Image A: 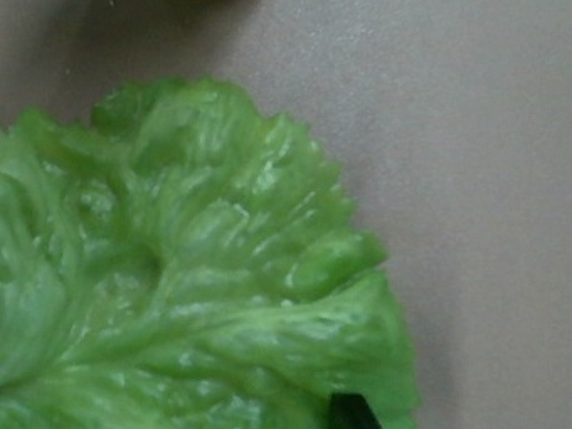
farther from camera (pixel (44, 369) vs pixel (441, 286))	Pixel (441, 286).
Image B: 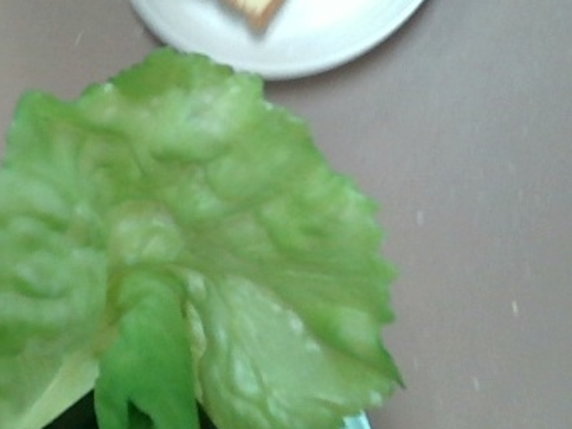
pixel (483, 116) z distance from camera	14.8 inches.
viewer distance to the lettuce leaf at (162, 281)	6.1 inches.
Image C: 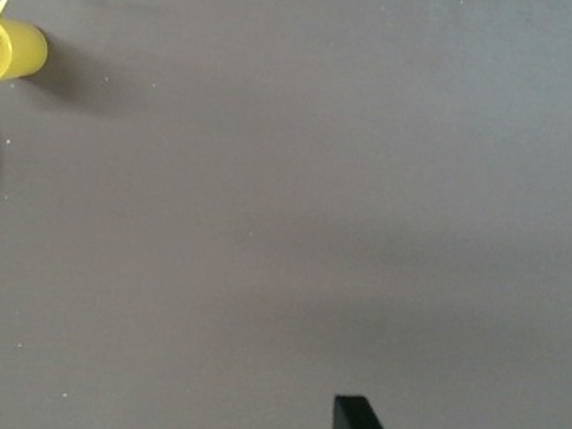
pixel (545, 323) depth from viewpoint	27.6 inches.
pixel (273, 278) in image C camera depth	25.1 inches.
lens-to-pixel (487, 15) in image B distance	14.8 inches.
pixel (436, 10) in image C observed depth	23.8 inches.
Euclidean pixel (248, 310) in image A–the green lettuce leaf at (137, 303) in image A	0.9 inches.
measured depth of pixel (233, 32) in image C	22.6 inches.
